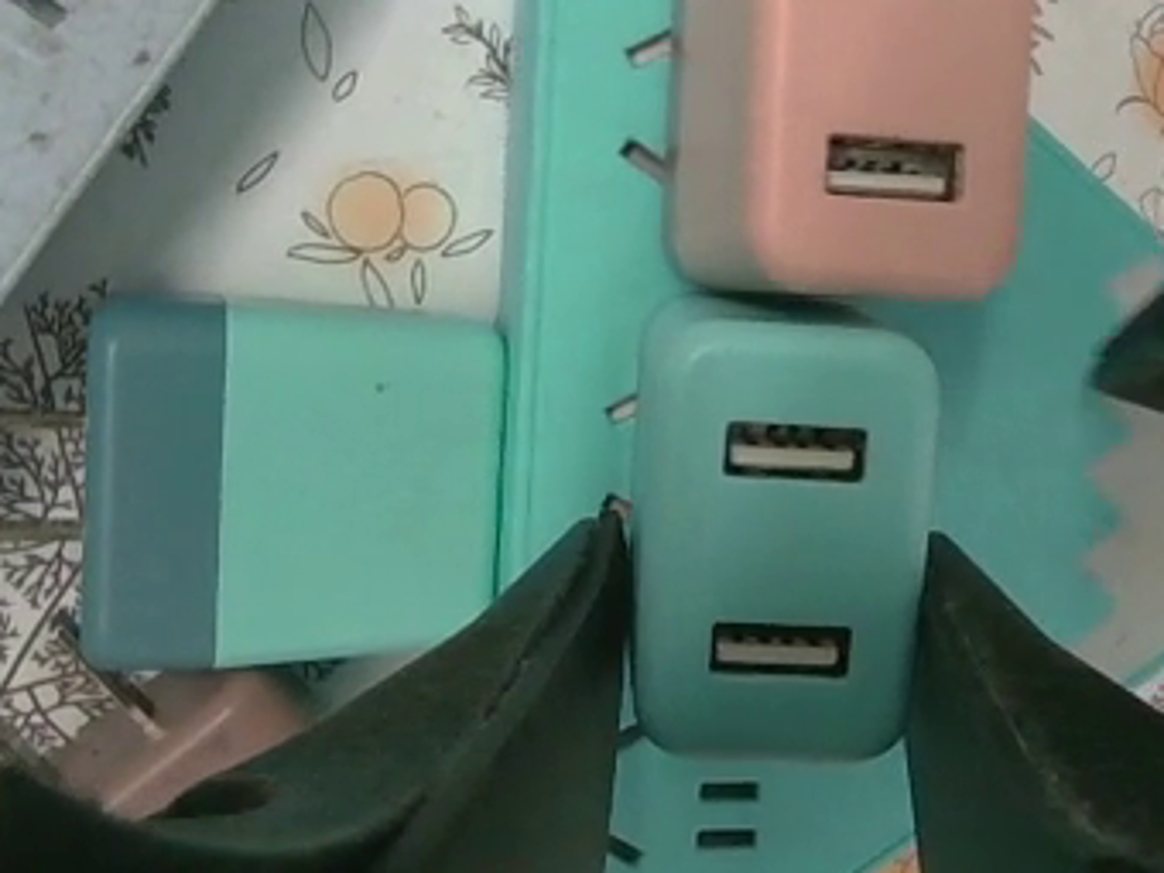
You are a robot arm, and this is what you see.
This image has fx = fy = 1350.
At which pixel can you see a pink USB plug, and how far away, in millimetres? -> (x=857, y=66), 117 millimetres
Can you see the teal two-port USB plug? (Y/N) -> Y
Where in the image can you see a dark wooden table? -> There isn't a dark wooden table in this view.
